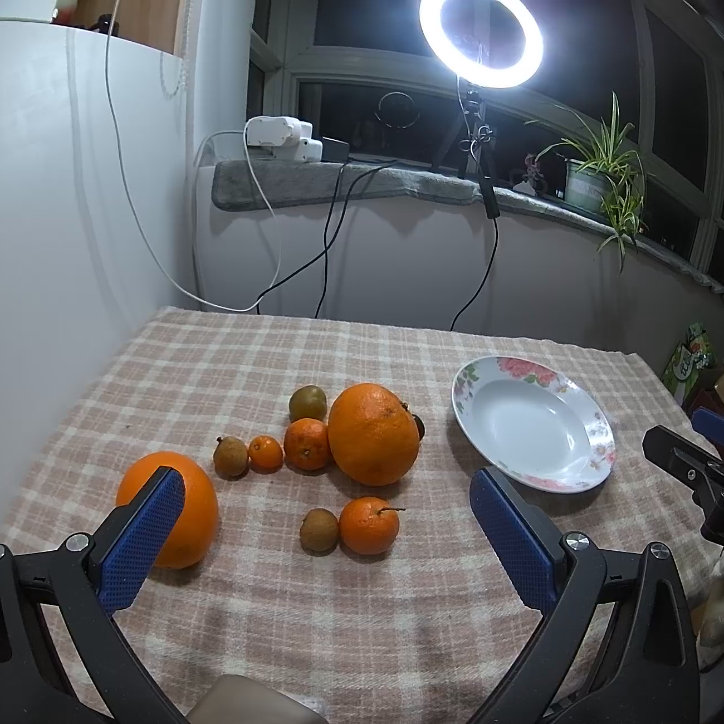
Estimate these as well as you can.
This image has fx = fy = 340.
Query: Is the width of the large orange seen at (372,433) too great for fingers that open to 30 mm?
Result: Yes
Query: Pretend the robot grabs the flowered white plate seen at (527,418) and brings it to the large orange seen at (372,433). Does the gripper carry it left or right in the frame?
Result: Left
